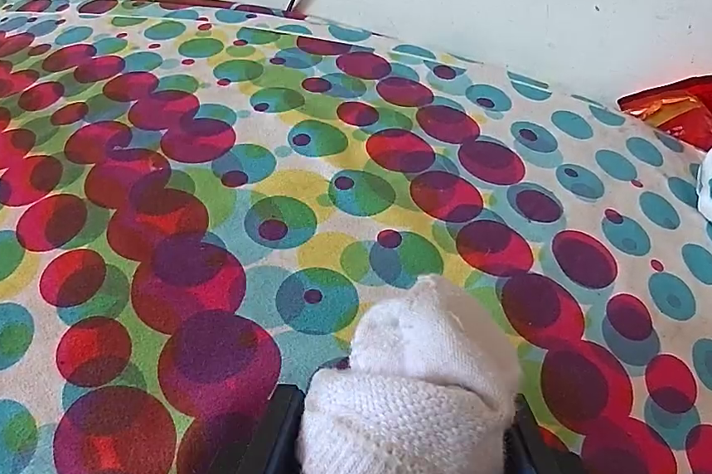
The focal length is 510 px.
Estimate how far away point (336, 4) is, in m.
0.264
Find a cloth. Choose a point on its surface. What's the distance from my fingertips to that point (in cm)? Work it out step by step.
Where the fingertips would meet: pixel (399, 416), depth ~ 12.9 cm
Cloth: pixel (400, 440), depth ~ 8.2 cm
Forward = object depth - fingertip depth = 8.2 - 12.9 = -4.7 cm
Right of the fingertips ~ 0.0 cm
Down from the fingertips ~ -0.9 cm
Straight-line distance = sqrt(forward**2 + right**2 + down**2) = sqrt((-4.7)**2 + 0.0**2 + (-0.9)**2) = 4.8 cm
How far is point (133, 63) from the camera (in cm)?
21.6
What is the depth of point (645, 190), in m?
0.223
